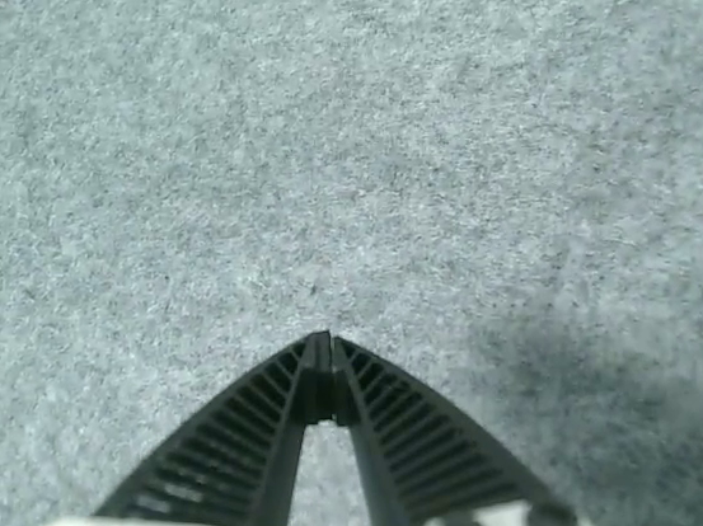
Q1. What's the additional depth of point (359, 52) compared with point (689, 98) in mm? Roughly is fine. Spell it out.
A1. Fifty-seven millimetres.

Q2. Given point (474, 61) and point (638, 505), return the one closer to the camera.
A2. Point (638, 505).

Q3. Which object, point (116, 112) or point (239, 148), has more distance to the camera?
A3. Point (116, 112).

